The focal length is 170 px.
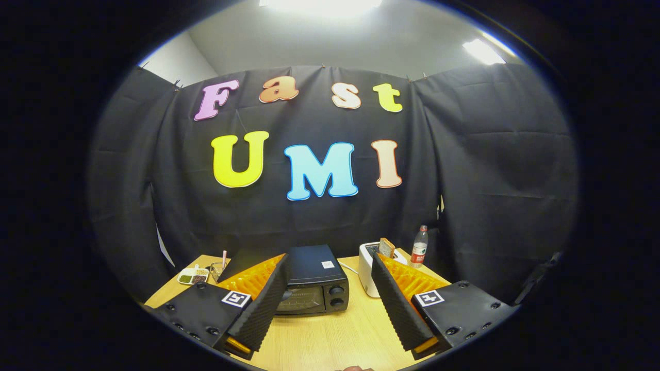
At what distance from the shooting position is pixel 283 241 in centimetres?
74.1

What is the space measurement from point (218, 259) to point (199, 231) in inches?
7.81

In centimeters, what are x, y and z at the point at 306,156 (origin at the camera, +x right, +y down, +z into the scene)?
(-13.1, -16.2, 73.6)

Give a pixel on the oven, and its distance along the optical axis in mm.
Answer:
(313,281), 309 mm

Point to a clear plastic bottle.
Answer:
[419, 247]

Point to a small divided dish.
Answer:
(192, 277)

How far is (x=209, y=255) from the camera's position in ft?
2.106

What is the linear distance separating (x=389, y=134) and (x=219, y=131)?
0.898 meters

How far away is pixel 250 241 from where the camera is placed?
70.2 cm

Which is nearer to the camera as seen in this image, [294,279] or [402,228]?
[294,279]

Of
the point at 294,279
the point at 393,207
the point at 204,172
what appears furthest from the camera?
the point at 393,207

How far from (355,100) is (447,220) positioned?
92.0cm

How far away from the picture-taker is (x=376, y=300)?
1.301ft

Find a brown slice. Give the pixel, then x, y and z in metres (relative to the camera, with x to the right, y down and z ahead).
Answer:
(386,247), at (0.163, 0.213, 0.469)

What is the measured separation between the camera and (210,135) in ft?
2.045

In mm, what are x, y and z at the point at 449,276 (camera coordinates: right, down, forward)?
(695, 613, 668)

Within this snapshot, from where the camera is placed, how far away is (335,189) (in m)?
0.772

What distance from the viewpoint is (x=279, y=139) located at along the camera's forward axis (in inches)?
28.01

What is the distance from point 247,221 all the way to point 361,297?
0.617m

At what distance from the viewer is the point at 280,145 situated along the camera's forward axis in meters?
0.715

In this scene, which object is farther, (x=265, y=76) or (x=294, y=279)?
(x=265, y=76)
